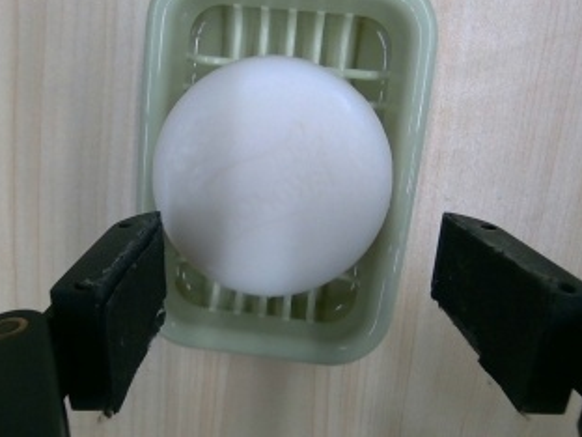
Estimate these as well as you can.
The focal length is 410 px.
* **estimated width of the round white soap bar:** 2.5 inches.
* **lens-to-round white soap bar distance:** 4.1 inches.
